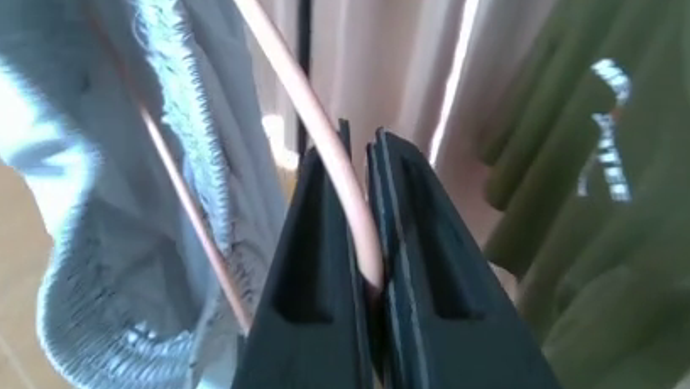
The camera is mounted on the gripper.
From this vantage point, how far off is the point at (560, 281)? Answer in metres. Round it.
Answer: 0.54 metres
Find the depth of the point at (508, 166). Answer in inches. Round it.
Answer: 31 inches
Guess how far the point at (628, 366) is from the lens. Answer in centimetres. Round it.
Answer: 42 centimetres
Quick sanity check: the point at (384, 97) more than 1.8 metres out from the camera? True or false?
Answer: false
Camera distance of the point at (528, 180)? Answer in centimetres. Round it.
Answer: 71 centimetres
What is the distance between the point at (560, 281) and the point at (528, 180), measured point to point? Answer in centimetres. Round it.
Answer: 20 centimetres
